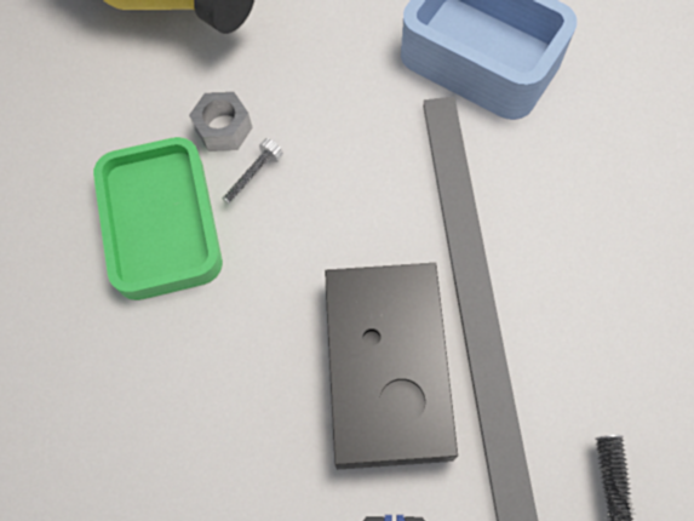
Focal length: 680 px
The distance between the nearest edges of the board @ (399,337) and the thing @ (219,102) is 0.086 metres.
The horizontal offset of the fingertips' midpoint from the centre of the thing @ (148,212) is 0.179 metres.
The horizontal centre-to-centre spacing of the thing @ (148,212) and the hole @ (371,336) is 0.120 metres.
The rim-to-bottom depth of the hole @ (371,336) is 0.005 metres.
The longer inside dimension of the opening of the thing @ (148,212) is 0.067 metres.
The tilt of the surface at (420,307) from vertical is 90 deg.
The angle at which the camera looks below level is 67 deg.
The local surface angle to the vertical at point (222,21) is 0 deg.
